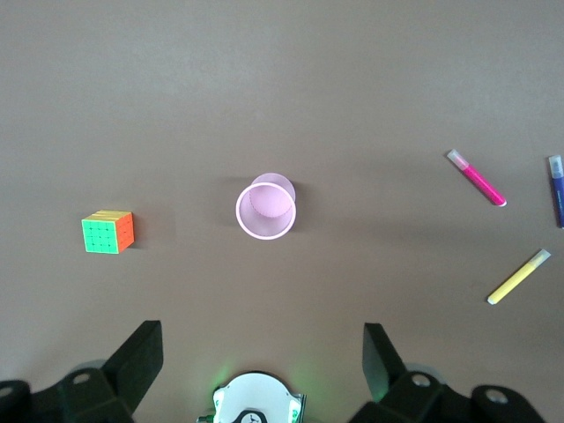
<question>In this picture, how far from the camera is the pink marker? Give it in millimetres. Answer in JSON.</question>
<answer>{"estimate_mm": 561}</answer>
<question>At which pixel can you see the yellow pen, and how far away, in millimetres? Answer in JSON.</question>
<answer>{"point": [519, 276], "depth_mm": 607}</answer>
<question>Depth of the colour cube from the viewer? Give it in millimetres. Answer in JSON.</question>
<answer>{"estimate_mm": 579}</answer>
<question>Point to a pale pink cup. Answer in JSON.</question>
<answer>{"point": [240, 212]}</answer>
